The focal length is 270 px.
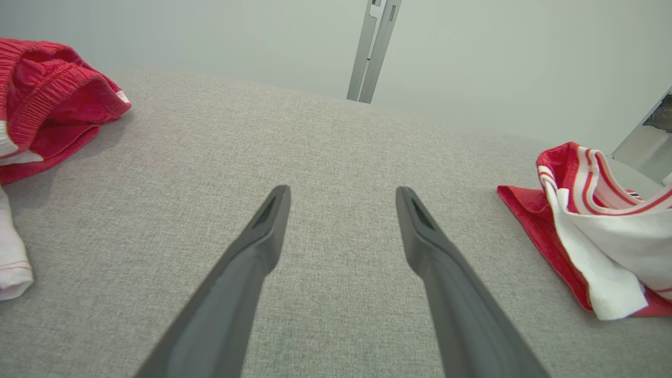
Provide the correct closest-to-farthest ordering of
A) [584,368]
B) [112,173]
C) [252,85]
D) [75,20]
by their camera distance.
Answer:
[584,368] → [112,173] → [252,85] → [75,20]

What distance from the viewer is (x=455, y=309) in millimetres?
63

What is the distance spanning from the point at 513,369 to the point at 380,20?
0.751 meters

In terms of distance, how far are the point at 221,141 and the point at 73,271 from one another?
15.8cm

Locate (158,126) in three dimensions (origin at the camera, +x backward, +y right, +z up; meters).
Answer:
(-0.268, -0.186, 0.065)

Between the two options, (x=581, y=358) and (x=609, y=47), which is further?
(x=609, y=47)

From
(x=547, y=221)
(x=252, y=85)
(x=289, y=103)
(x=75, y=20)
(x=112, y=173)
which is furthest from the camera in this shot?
(x=75, y=20)

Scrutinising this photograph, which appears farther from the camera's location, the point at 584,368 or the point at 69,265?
the point at 584,368

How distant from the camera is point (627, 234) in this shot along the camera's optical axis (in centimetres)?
19.6

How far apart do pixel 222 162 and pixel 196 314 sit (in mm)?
206

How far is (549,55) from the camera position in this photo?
0.701 m

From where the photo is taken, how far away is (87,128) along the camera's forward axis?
0.231 meters

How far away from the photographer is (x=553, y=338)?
185 mm

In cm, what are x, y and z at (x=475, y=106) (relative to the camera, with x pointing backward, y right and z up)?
(-79.9, 43.1, 25.5)

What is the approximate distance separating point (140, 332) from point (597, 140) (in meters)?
1.312

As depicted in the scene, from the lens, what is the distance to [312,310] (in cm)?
16.8

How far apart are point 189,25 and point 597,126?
1.303 m

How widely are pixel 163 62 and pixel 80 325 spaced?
2.494ft

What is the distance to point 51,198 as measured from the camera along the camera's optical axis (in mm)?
183

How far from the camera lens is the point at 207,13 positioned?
2.016 ft

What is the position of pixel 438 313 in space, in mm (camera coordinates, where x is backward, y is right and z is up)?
(-69, 27, -32)

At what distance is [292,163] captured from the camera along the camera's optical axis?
0.260 meters

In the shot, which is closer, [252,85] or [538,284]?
[538,284]
